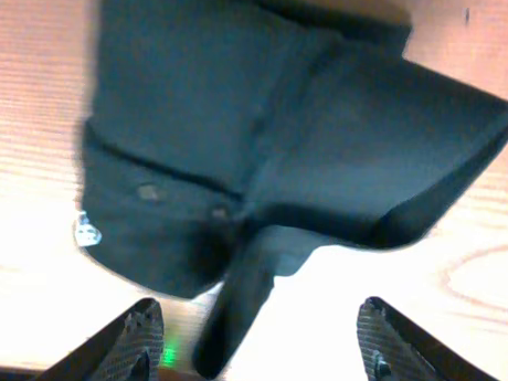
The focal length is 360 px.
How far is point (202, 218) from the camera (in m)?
0.204
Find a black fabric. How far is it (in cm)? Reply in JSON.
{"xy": [270, 115], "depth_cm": 17.4}
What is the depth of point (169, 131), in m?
0.183
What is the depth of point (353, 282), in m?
0.293
